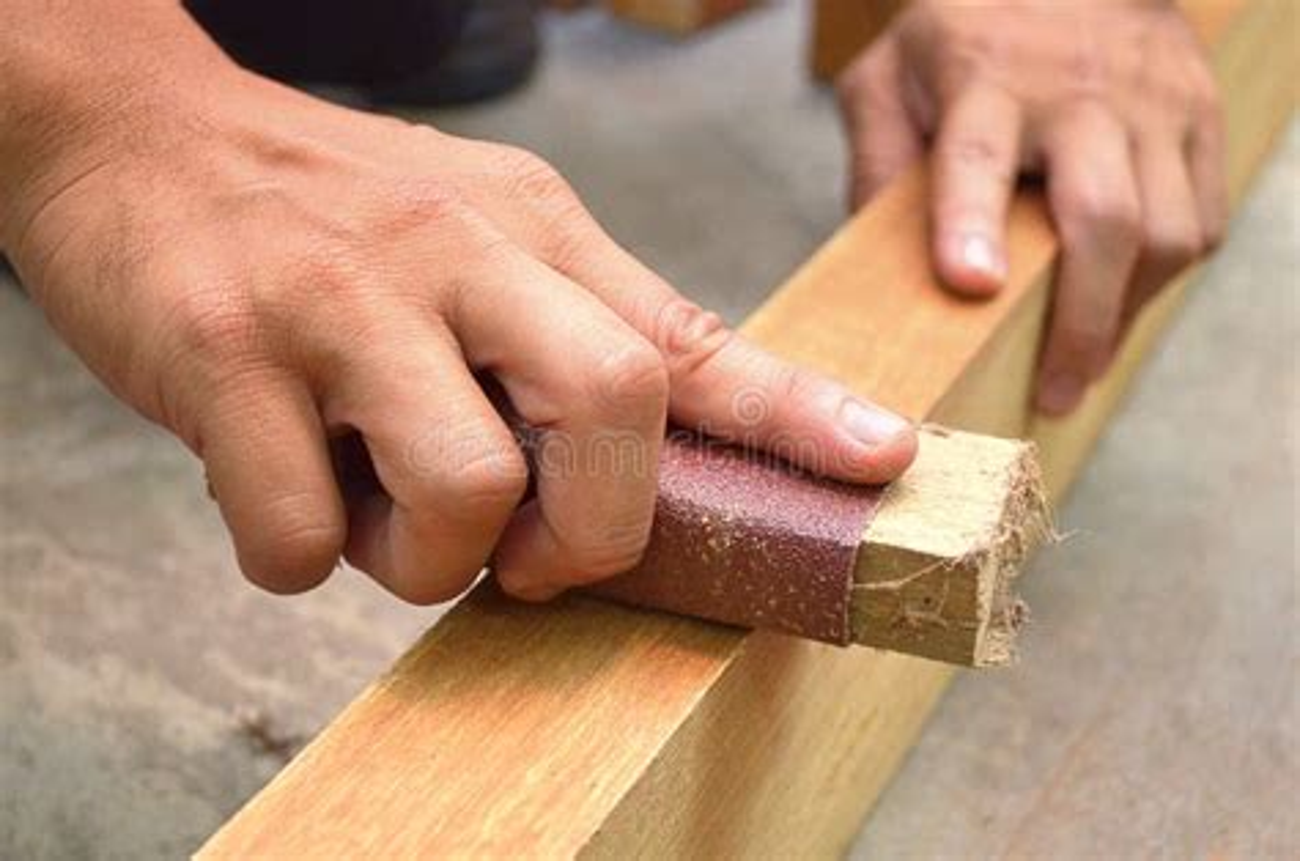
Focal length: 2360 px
lens-to-sanding block seen at (846,544) distance: 16 inches
lens-to-point (865,511) distance: 16 inches
point (407,525) distance from viewpoint: 16 inches
distance camera to point (250,366): 16 inches
the sanding block seen at (846,544) ↔ point (415,259) distance: 4 inches
camera range to point (415,259): 16 inches
